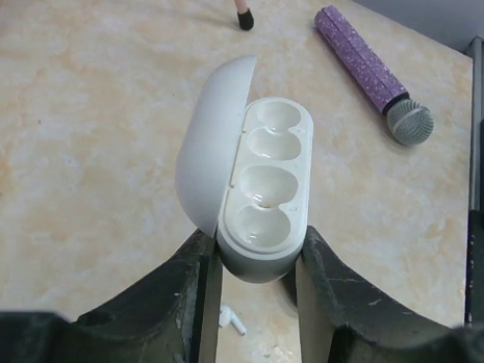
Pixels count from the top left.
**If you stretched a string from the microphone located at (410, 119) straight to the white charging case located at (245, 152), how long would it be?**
Roughly 44.7 centimeters.

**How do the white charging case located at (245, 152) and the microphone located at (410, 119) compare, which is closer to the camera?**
The white charging case.

